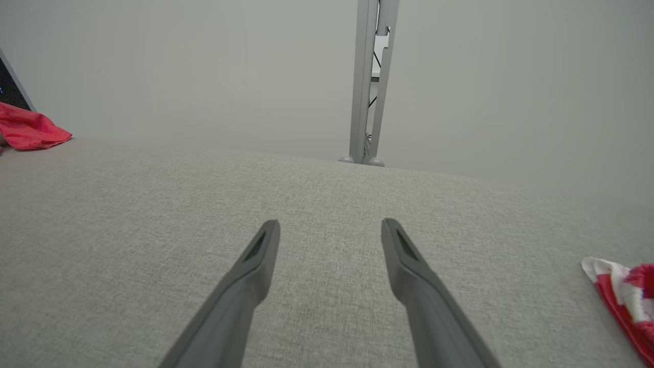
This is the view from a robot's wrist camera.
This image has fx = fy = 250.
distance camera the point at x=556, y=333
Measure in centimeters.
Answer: around 13.0 cm
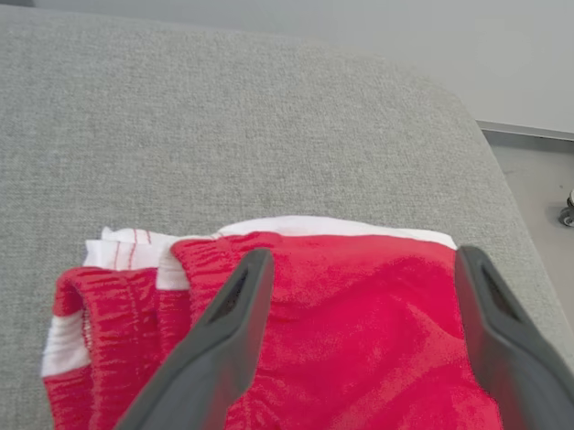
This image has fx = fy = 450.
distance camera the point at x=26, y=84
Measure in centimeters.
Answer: around 23.2 cm
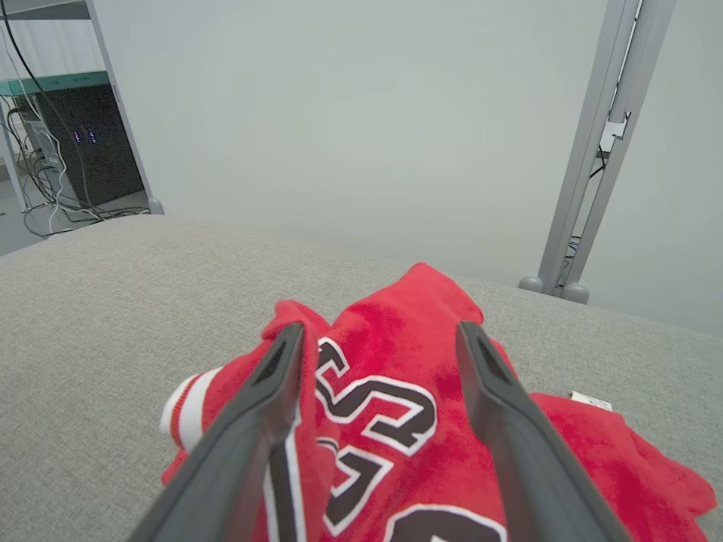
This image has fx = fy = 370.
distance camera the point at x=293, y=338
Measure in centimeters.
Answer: around 9.8 cm
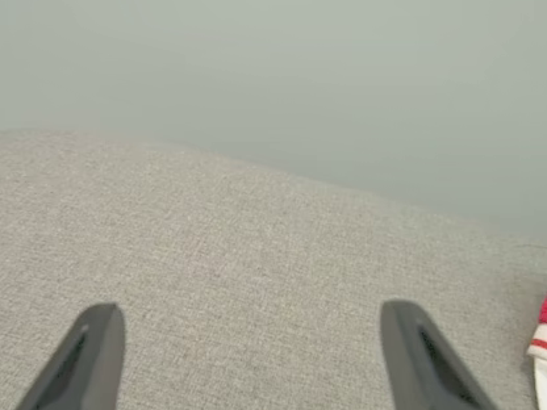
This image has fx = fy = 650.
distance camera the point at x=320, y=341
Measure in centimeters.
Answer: around 29.2 cm
